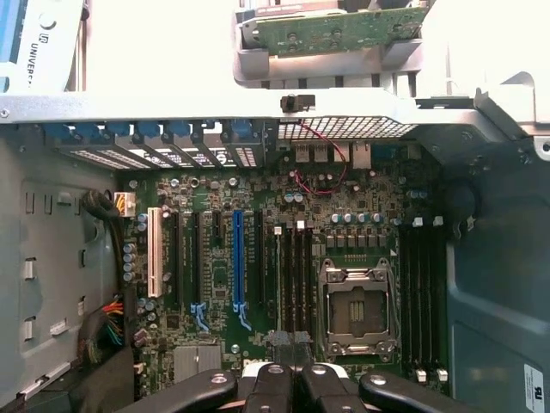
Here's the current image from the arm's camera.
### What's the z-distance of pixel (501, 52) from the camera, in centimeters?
37 centimeters.

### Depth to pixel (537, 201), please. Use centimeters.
22 centimeters.

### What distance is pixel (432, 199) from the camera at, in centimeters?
34 centimeters.

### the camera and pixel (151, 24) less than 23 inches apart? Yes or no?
Yes.

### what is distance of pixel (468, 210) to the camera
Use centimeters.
30 centimeters.

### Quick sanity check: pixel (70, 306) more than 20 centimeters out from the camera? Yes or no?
Yes.

